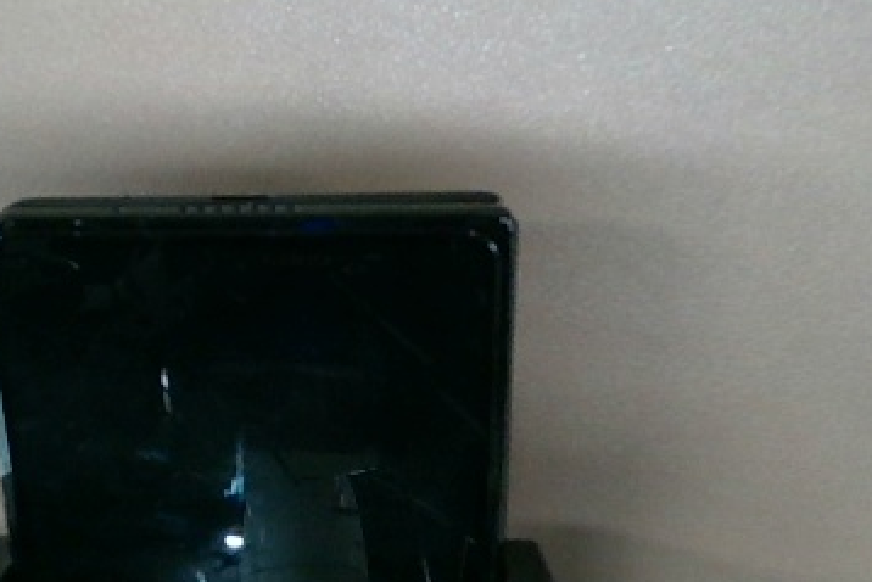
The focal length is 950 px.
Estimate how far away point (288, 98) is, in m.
0.152
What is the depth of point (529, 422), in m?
0.157
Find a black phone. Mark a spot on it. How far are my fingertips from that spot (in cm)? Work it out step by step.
Where the fingertips would meet: at (262, 574), depth ~ 16.4 cm
Black phone: at (252, 390), depth ~ 12.8 cm
Forward = object depth - fingertip depth = 12.8 - 16.4 = -3.6 cm
Right of the fingertips ~ 0.1 cm
Down from the fingertips ~ -3.9 cm
Total distance = sqrt(forward**2 + right**2 + down**2) = sqrt((-3.6)**2 + 0.1**2 + (-3.9)**2) = 5.3 cm
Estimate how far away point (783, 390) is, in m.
0.153
